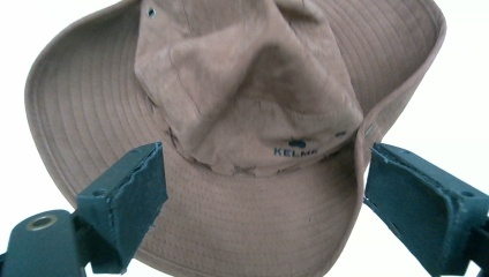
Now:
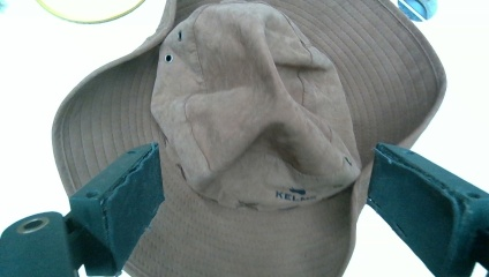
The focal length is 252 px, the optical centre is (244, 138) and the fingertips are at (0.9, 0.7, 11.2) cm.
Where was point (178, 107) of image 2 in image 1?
[162, 55]
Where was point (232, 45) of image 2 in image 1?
out of view
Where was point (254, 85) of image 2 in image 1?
[243, 18]
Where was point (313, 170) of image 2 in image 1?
[313, 106]
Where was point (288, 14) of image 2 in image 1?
out of view
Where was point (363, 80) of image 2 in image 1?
[357, 37]
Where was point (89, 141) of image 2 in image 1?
[68, 108]
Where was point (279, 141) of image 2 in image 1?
[274, 75]
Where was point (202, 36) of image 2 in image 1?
out of view
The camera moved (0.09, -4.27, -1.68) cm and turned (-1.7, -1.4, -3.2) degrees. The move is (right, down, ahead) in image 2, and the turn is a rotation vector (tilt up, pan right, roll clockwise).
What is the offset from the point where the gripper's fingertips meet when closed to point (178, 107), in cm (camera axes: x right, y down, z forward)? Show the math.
In image 1: (162, 55)
Lens distortion: small
Corrected for the turn = (162, 55) rotated by (1.7, 1.4, 3.2) degrees = (173, 43)
Parallax in y = 43 − 107 = -64 px
Pixels from centre = 43 − 138 = -95 px
Depth = (focal length × move down − pixels from centre × move ahead) / parallax = (252 × (-4.27) − (-95) × (-1.68)) / (-64) = (-1076.04 − 159.6) / (-64) = -1235.64 / (-64) = 19.3 cm
Right of the camera = (x − centre x) × depth / focal length = (178 − 244) × 19.3 / 252 = -5.1 cm
Down from the camera = (y − centre y) × depth / focal length = (107 − 138) × 19.3 / 252 = -2.4 cm
From the fingertips = (right, down, depth) − fingertips = (-5.1, -2.4, 19.3) − (0.9, 0.7, 11.2) = (-6.0, -3.1, 8.1) cm
Is that point where the fingertips would close? no
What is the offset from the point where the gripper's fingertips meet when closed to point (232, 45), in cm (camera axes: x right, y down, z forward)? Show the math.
In image 1: out of view, so can't triangulate
Estimated depth ≈ 17.5 cm
Right of the camera = (x − centre x) × depth / focal length = (232 − 244) × 17.5 / 252 = -0.8 cm
Down from the camera = (y − centre y) × depth / focal length = (45 − 138) × 17.5 / 252 = -6.5 cm
From the fingertips = (right, down, depth) − fingertips = (-0.8, -6.5, 17.5) − (0.9, 0.7, 11.2) = (-1.7, -7.2, 6.3) cm
Is that point where the fingertips would close? no
